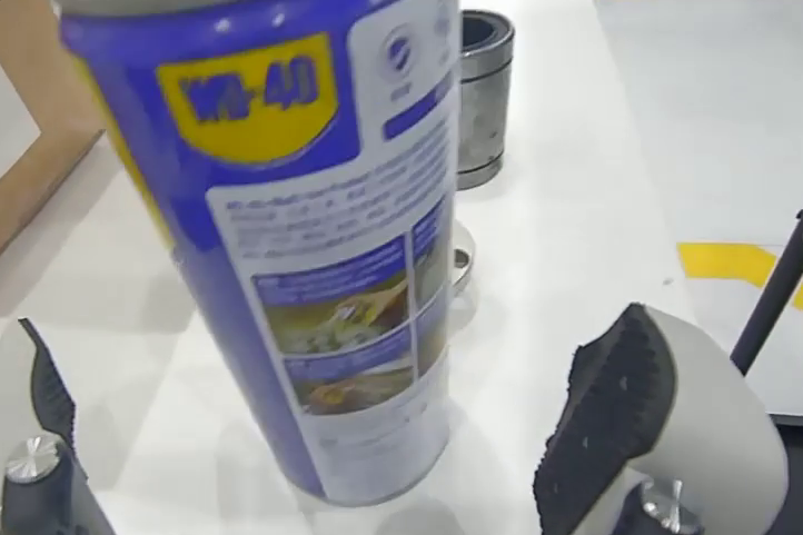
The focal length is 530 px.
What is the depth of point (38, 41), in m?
0.32
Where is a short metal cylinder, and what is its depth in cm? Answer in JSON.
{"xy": [488, 36], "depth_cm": 24.3}
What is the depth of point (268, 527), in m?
0.17
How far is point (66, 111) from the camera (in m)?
0.34
